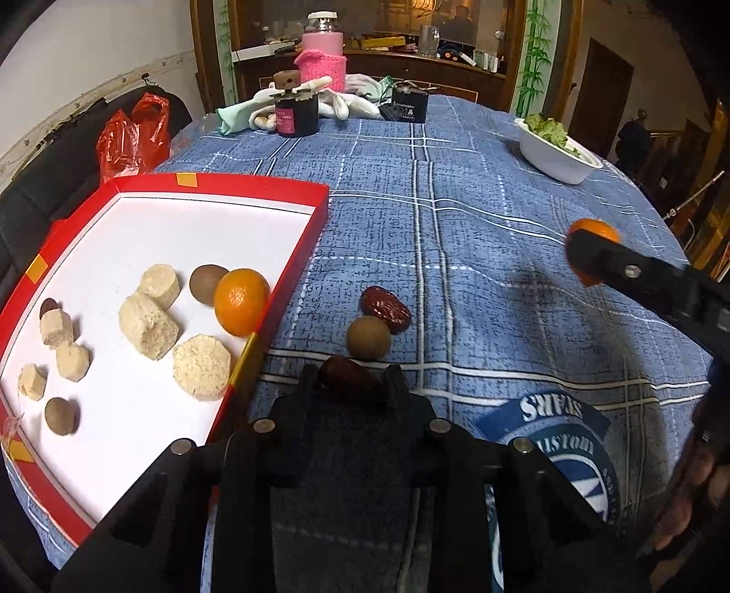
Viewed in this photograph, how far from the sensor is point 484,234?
19.6 centimetres

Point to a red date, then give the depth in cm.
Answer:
[349,377], 11.5 cm

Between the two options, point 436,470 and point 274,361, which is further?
point 274,361

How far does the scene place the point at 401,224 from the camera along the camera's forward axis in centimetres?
20.0

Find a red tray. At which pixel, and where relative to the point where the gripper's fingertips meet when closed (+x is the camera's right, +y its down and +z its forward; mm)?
(273, 192), offset (-59, -117, 68)

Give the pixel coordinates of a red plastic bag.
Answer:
(132,137)

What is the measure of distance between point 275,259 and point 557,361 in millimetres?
188

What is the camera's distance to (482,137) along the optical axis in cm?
34.4

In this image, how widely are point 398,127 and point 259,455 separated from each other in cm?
39.1

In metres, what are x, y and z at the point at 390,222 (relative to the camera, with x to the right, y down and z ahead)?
(0.029, -0.057, 0.202)

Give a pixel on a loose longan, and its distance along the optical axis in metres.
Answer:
[368, 338], 0.130 metres

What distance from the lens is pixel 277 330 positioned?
0.145 m

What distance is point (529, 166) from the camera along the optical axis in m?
0.303

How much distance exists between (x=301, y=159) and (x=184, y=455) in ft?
0.896

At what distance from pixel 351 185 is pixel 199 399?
20.1 cm

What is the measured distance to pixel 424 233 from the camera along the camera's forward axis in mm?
193

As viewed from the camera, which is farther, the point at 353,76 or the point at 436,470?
the point at 353,76

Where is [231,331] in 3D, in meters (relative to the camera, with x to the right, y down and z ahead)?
(-0.058, 0.016, 0.125)

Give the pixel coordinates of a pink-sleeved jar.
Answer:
[321,55]

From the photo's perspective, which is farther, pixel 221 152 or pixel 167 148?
pixel 167 148

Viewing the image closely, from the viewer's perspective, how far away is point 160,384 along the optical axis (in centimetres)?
11.7

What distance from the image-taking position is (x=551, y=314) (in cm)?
15.4
